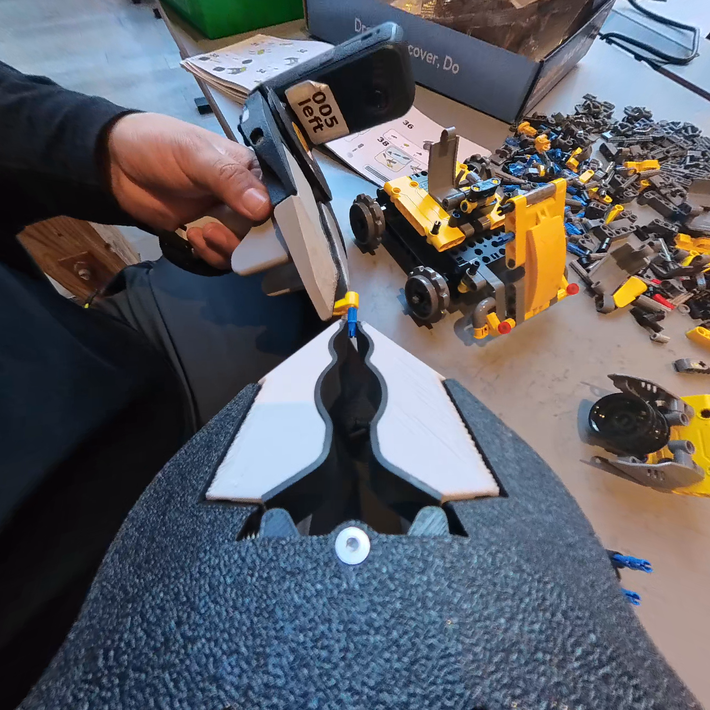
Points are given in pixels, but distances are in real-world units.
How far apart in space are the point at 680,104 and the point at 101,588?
0.67 m

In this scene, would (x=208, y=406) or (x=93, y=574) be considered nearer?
(x=93, y=574)

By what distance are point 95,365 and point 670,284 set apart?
0.43 metres

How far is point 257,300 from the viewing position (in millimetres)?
336

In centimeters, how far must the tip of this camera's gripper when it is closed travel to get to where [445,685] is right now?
12.8

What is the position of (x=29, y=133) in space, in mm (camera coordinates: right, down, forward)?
(-209, -142, 191)

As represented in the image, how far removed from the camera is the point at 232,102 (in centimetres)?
33.6

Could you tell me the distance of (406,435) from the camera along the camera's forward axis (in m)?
0.08

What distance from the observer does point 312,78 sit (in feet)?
0.62

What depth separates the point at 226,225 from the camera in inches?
8.05

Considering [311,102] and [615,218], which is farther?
[615,218]

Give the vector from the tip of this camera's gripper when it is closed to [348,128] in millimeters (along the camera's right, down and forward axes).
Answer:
(-4, -148, 61)

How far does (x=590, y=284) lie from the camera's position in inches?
9.44

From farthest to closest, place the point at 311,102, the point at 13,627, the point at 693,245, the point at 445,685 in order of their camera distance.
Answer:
1. the point at 693,245
2. the point at 311,102
3. the point at 13,627
4. the point at 445,685

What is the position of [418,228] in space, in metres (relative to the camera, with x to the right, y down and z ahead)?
(0.046, -0.091, 0.214)

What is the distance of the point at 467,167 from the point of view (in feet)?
0.78

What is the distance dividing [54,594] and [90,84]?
255.7 cm

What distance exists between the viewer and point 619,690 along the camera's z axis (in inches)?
1.48

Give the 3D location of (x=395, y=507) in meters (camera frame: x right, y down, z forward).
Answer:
(0.010, 0.039, 0.075)

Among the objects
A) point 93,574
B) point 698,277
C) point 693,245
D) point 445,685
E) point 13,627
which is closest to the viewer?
point 445,685

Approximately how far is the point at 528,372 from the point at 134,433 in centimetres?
27.7

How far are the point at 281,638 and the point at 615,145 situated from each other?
497 mm

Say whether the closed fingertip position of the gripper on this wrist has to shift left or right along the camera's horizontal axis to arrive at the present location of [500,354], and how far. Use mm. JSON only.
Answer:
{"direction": "right", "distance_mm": 105}

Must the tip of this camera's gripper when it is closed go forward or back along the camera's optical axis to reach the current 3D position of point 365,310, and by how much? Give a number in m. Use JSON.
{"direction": "forward", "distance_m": 0.072}

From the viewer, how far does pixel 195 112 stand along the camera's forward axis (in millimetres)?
1563

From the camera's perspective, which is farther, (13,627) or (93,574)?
(93,574)

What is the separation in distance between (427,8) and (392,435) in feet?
1.58
